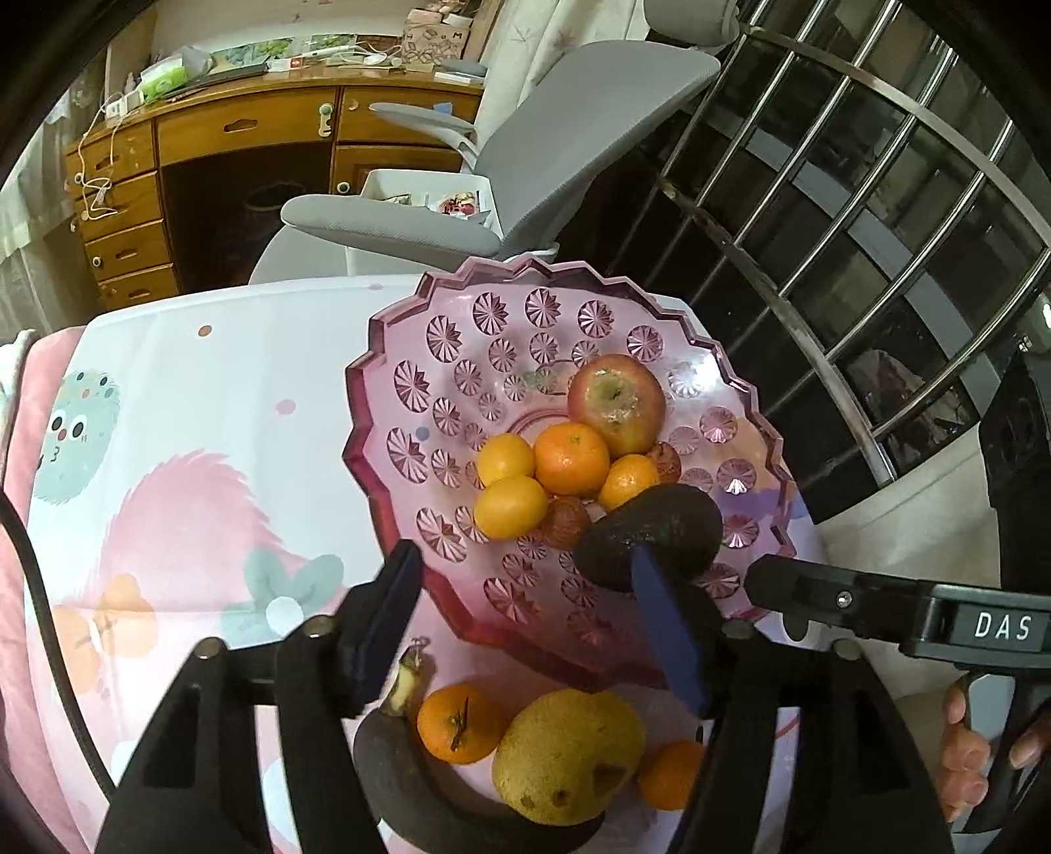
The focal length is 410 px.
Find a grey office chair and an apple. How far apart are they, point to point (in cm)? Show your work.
Grey office chair: pixel (500, 198), depth ≈ 58.0 cm
Apple: pixel (616, 403), depth ≈ 23.6 cm
Gap across the image ≈ 39.6 cm
Depth gap = 58.0 − 23.6 = 34.4 cm
Distance = √(gap across the image² + depth gap²) = √(39.6² + 34.4²) = 52.5 cm
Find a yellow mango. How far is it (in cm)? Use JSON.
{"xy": [567, 756], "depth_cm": 12.3}
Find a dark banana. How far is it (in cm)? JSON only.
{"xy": [421, 782], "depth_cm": 12.6}
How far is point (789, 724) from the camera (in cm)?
20.3
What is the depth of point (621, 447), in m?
0.24
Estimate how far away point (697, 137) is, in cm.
50.5
